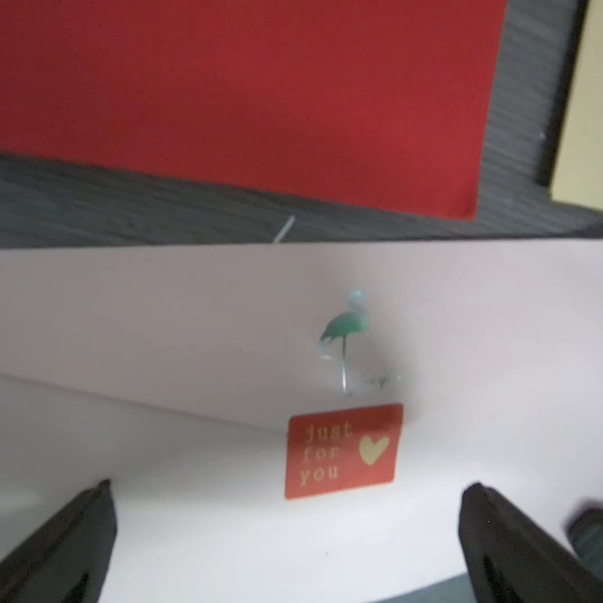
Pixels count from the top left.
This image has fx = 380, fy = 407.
Input: In the robot's wrist image, does the tool tip move up or down to aim at the red envelope located at (305, 85)?
Output: Up
Input: How far is it, along the gripper's heading, from the fingertips to the red envelope located at (305, 85), in centimetres? A rough figure will do.
Output: 3 cm
